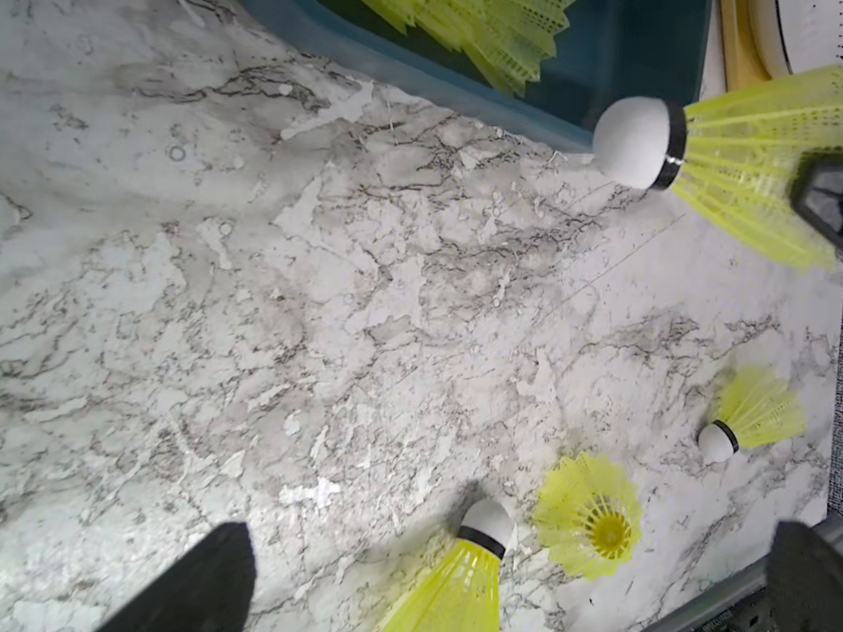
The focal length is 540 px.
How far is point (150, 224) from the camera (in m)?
0.193
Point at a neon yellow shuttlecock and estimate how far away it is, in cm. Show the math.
Position in the image: (589, 502)
Endpoints: (550, 471), (626, 561)
Size in the image = sqrt((626 - 550)**2 + (561 - 471)**2) = 118 px
Actual size ~ 6.9 cm
Depth = focal length * actual size / size in the image = 540 * 6.9 / 118 = 31.6 cm
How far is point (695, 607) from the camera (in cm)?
43.3
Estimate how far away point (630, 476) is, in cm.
37.7
